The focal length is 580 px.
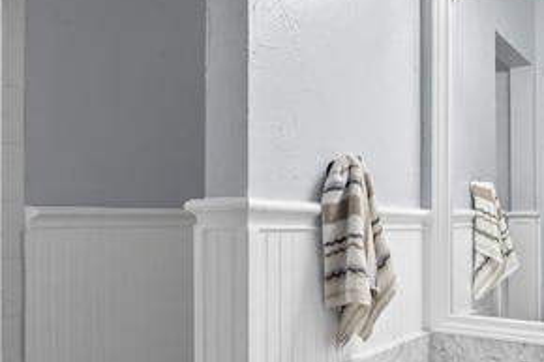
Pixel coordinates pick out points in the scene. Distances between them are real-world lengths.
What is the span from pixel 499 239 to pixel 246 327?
887 millimetres

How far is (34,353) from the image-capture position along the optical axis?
1.76 meters

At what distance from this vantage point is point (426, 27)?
180cm

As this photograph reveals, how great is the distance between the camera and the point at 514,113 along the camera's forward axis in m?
1.66

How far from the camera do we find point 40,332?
1.77 meters

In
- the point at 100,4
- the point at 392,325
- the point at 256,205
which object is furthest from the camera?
the point at 100,4

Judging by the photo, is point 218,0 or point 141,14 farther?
point 141,14

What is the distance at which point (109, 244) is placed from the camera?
1945mm

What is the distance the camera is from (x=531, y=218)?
63.9 inches

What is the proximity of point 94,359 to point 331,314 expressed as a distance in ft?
2.93

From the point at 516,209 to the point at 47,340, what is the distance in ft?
4.69

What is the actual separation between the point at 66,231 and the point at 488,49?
1.38 m

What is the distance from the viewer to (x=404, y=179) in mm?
1699

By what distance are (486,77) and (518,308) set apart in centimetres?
69

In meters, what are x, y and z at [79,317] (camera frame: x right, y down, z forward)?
(-0.58, 0.42, 1.86)

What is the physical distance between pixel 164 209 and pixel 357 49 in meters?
0.96

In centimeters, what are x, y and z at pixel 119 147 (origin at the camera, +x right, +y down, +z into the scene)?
(-49, -11, 201)

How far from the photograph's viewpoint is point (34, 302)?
1.77 m

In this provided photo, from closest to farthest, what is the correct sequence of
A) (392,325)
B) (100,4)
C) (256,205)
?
1. (256,205)
2. (392,325)
3. (100,4)

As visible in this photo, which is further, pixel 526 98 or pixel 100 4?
pixel 100 4

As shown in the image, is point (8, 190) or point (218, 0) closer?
point (218, 0)

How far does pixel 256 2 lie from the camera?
1229mm

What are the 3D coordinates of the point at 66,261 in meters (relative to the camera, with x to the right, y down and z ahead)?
(-0.60, 0.24, 1.83)
